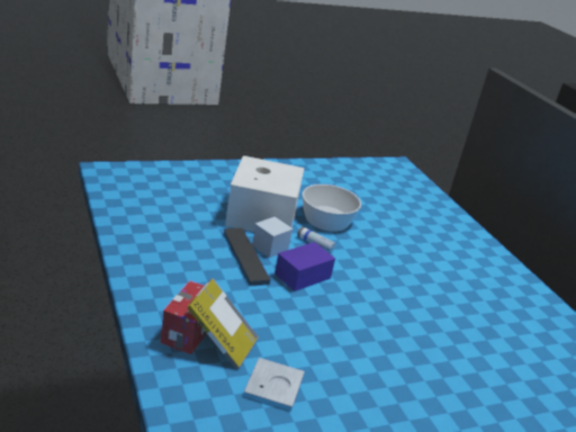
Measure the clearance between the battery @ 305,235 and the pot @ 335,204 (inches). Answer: Approximately 1.3 inches
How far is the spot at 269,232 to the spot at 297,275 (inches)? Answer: Approximately 3.9 inches
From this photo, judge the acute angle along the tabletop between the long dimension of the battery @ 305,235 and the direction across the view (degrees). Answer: Approximately 35 degrees
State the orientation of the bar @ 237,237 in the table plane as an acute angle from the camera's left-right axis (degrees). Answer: Approximately 70 degrees
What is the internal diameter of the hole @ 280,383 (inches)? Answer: Approximately 1.0 inches
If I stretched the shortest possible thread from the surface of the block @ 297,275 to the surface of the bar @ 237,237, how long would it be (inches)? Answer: Approximately 0.6 inches
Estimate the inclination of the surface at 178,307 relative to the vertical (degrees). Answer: Approximately 90 degrees
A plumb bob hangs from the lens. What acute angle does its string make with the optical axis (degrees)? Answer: Approximately 61 degrees
